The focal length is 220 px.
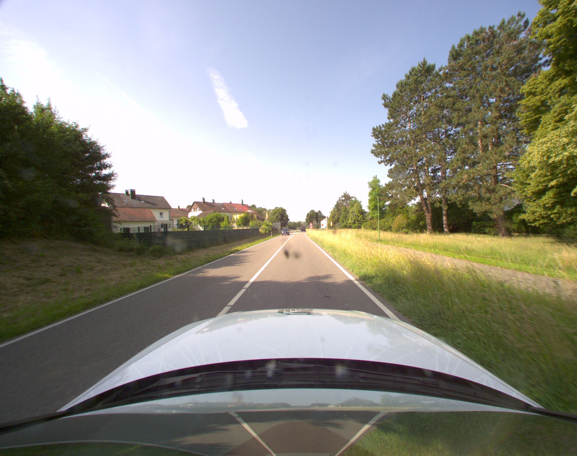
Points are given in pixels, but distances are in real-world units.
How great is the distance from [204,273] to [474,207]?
78.3 ft

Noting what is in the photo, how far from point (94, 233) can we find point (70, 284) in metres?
6.07

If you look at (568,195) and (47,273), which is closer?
(47,273)

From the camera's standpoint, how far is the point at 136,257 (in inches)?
468

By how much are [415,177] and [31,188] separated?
29068mm

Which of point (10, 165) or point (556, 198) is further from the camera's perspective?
point (556, 198)

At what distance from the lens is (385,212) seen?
7230cm

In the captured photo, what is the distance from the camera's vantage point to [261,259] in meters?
11.0

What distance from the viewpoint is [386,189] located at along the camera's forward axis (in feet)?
91.7

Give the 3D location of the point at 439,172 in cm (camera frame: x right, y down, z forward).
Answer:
(2232, -814, 3266)

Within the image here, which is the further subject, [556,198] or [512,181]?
[512,181]

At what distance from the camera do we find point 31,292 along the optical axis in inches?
229

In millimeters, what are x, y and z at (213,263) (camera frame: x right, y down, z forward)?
(-3872, 1801, 10562)

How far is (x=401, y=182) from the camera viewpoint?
1059 inches

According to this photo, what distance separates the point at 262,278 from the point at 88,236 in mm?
10521

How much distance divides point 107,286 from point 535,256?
15.7 m

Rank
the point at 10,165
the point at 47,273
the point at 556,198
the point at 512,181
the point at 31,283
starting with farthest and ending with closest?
the point at 512,181, the point at 556,198, the point at 10,165, the point at 47,273, the point at 31,283

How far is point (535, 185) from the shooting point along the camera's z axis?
446 inches

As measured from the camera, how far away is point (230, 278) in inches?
274

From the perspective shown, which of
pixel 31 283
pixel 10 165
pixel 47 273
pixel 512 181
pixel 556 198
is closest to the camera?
pixel 31 283

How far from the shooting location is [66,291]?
586 cm

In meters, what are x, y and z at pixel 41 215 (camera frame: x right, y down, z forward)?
(-10.29, -0.44, 8.85)

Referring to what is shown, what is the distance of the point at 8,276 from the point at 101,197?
6.67 m
